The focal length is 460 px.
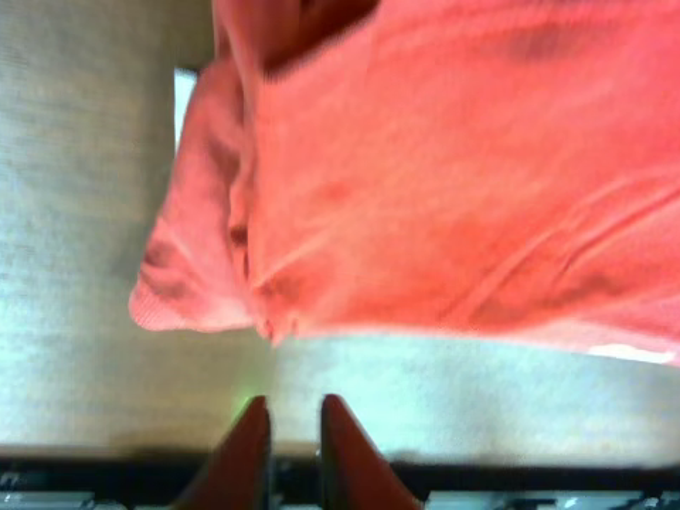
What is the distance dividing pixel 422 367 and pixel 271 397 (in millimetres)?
88

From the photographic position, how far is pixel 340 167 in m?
0.155

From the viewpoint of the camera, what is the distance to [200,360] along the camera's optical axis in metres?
0.227

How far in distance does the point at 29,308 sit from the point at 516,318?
0.716ft

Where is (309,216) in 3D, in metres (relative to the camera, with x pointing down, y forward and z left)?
(-0.014, 0.163, 0.011)

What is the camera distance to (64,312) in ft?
0.623

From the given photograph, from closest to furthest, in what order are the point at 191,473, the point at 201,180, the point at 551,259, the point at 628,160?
the point at 201,180 < the point at 628,160 < the point at 551,259 < the point at 191,473

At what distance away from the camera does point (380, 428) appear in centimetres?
30.9

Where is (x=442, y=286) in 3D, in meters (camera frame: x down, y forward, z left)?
(0.014, 0.208, -0.045)

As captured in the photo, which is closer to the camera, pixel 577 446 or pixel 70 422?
pixel 70 422

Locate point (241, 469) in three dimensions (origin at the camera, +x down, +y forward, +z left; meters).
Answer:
(0.030, 0.063, 0.014)

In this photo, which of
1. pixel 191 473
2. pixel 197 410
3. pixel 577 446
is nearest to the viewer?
pixel 197 410

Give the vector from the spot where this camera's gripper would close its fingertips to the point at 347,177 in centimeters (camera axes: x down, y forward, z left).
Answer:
(-6.0, 6.4, -1.2)

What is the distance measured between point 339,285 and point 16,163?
4.93 inches

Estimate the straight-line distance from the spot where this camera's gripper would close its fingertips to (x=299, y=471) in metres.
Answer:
0.270

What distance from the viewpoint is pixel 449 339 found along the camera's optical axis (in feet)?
0.800

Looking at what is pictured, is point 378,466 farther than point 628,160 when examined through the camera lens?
No

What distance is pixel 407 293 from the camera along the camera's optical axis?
20.7 cm

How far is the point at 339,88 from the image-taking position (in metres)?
0.135

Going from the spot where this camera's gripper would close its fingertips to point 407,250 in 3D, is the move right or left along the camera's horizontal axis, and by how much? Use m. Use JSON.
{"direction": "right", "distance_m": 0.036}

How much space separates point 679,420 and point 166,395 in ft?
1.214

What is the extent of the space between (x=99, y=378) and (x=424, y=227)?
0.179 metres

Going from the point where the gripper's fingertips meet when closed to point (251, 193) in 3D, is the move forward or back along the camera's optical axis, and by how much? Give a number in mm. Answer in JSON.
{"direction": "forward", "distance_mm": 56}

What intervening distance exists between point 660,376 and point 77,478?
38.2 cm

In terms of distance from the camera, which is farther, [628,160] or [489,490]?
[489,490]

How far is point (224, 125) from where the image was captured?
0.456 feet

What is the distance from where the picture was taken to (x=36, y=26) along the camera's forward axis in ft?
0.375
